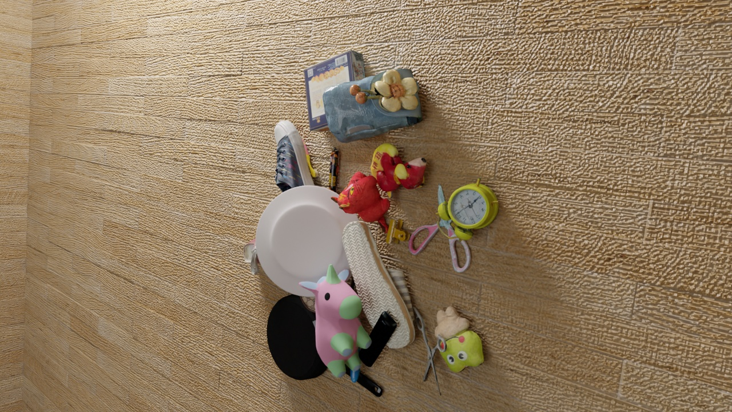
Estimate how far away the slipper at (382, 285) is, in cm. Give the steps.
Edge pixels: (345, 226), (404, 347)
Real span parallel to the image plane ~ 27.5 cm
Span in the image = sqrt((404 - 345)**2 + (347 - 226)**2) = 135 px
Focal length ~ 520 px
Distance from the camera = focal length * real span / span in the image = 520 * 27.5 / 135 = 105.9 cm
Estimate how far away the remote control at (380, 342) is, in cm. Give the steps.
Edge pixels: (391, 316), (363, 363)
Real span parallel to the image plane ~ 11.1 cm
Span in the image = sqrt((391 - 363)**2 + (363 - 316)**2) = 55 px
Distance from the camera = focal length * real span / span in the image = 520 * 11.1 / 55 = 104.9 cm
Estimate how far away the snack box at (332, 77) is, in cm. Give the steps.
Edge pixels: (327, 59), (327, 129)
Real span parallel to the image plane ~ 15.2 cm
Span in the image = 129 - 59 = 70 px
Distance from the camera = focal length * real span / span in the image = 520 * 15.2 / 70 = 112.9 cm
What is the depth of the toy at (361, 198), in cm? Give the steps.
Edge pixels: (331, 197), (387, 226)
Real span parallel to the image plane ~ 12.8 cm
Span in the image = sqrt((387 - 331)**2 + (226 - 197)**2) = 63 px
Distance from the camera = focal length * real span / span in the image = 520 * 12.8 / 63 = 105.7 cm
